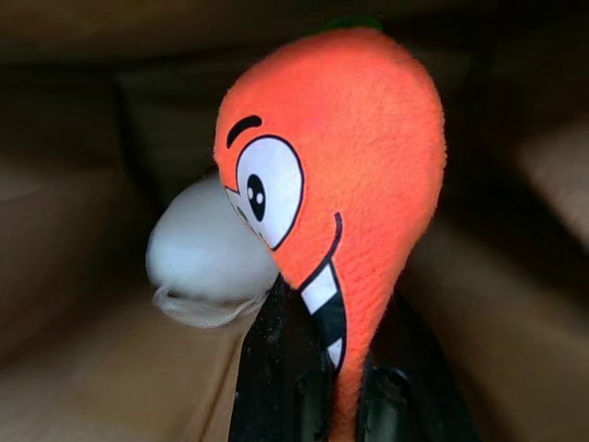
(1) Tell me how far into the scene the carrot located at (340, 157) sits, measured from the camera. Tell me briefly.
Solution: Looking through the camera, the carrot located at (340, 157) is about 6.3 centimetres away.
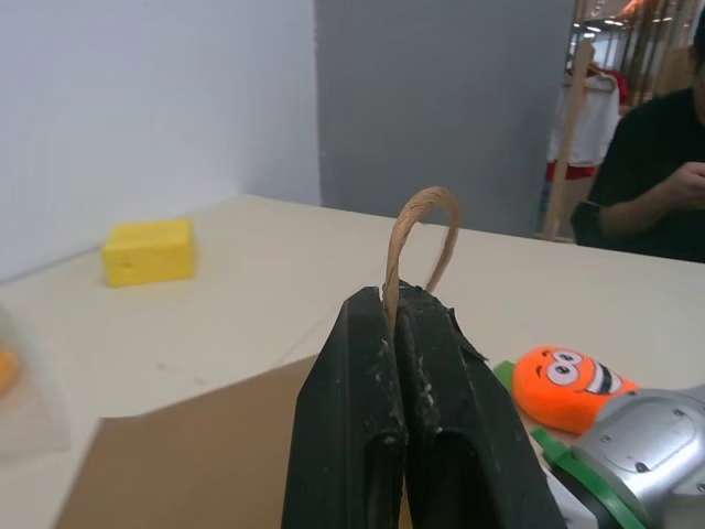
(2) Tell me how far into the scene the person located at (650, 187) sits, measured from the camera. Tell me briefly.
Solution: Looking through the camera, the person located at (650, 187) is about 86.7 centimetres away.
